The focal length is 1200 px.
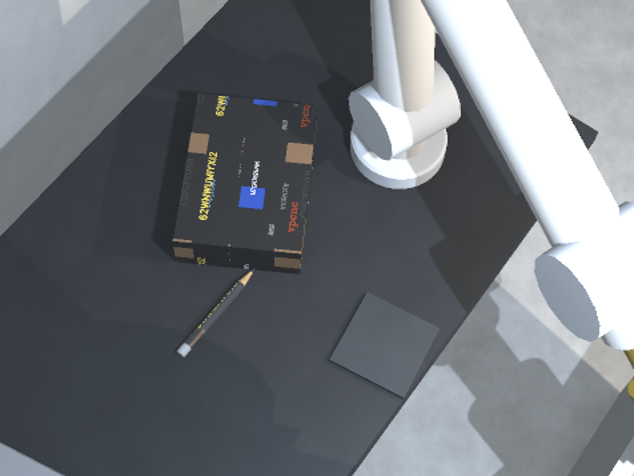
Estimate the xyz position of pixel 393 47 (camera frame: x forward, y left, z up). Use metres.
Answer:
(1.364, -0.088, 0.219)

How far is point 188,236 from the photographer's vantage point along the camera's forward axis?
1465mm

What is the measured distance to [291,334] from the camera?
1.484 m

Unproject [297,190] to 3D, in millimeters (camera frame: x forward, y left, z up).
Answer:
(1497, 24, 60)

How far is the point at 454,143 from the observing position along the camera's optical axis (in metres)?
1.606

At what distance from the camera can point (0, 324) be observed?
147.9 cm

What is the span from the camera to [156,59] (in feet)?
7.197

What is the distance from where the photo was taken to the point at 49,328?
1.478 meters

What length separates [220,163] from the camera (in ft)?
4.953

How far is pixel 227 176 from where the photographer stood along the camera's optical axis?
4.927 ft

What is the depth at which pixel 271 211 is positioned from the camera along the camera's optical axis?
1.483 meters
